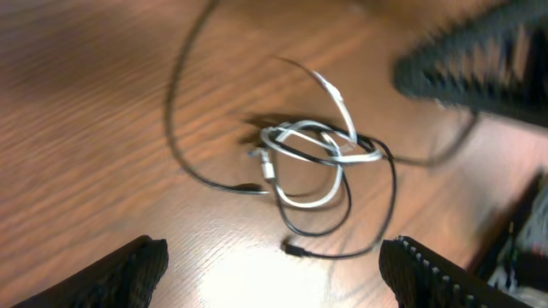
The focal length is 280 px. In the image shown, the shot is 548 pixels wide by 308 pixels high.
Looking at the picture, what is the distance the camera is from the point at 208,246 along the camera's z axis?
0.295 metres

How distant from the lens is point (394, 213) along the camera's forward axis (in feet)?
1.269

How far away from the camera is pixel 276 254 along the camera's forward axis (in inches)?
12.66

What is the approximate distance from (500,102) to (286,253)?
25.9cm

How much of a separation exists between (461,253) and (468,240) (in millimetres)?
25

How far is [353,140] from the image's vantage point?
1.211ft

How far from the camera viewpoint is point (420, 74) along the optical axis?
0.136m

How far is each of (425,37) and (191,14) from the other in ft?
1.148

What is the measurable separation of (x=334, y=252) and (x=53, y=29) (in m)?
0.382

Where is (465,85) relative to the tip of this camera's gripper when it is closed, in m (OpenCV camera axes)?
(0.096, -0.069, 0.043)

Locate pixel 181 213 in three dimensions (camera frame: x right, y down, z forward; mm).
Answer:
(-99, 61, 288)

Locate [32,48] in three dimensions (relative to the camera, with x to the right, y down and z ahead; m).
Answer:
(-0.222, -0.097, 0.251)

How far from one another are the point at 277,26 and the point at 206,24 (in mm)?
86

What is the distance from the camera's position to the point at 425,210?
16.06 inches

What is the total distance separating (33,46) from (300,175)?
0.961 feet

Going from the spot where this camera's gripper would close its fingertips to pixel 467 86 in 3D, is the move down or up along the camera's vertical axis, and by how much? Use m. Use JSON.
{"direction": "up", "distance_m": 0.068}

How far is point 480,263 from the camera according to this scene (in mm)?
442

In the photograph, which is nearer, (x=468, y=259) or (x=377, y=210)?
(x=377, y=210)

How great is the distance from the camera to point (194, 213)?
0.292 m

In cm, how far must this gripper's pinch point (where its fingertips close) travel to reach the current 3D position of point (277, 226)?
23.5

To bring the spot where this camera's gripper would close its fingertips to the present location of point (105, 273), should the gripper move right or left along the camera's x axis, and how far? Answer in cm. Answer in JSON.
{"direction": "left", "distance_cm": 4.0}

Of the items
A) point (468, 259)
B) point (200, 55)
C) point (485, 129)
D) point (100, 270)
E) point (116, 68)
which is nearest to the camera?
point (100, 270)

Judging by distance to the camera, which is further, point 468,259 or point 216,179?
point 468,259

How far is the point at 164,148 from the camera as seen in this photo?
28.6cm

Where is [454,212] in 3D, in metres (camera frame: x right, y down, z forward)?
(0.277, 0.091, 0.429)

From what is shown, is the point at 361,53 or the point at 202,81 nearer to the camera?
the point at 202,81

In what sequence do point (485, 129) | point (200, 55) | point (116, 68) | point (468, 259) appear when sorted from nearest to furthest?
1. point (116, 68)
2. point (200, 55)
3. point (468, 259)
4. point (485, 129)
